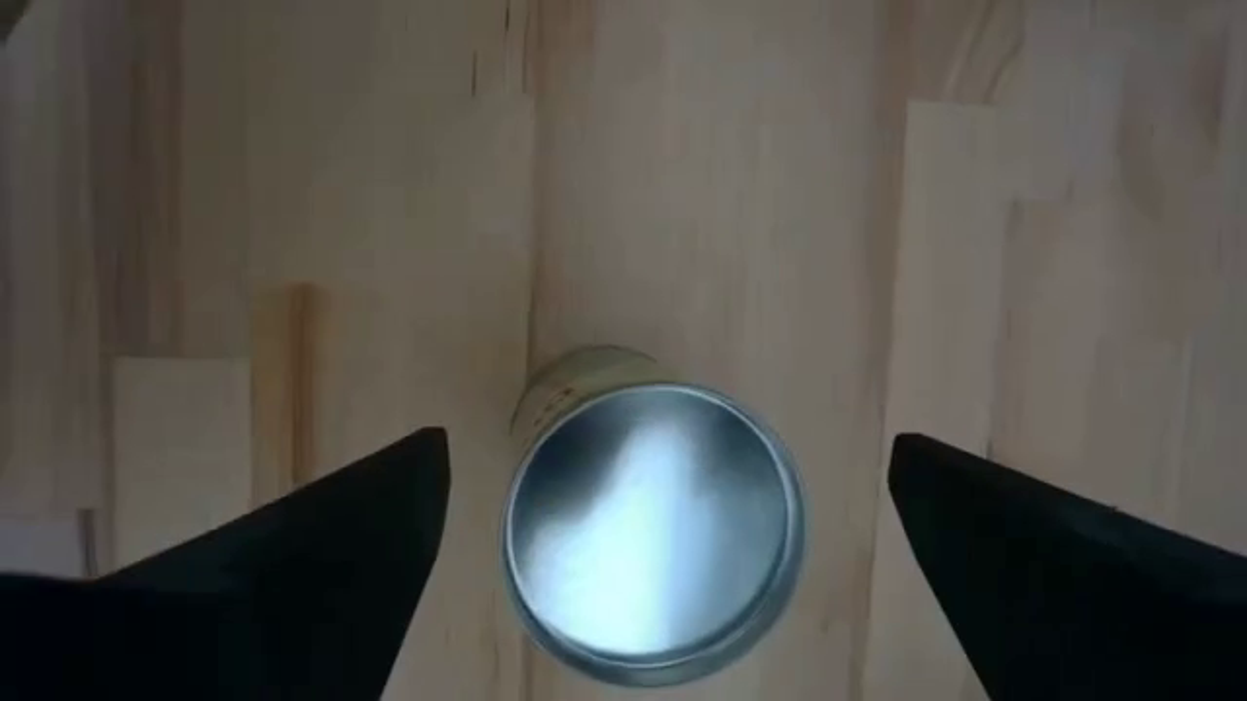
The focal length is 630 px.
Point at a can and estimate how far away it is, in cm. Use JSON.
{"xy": [655, 530], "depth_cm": 13.0}
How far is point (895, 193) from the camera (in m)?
0.24
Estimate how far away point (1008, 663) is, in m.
0.08
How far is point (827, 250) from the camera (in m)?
0.23
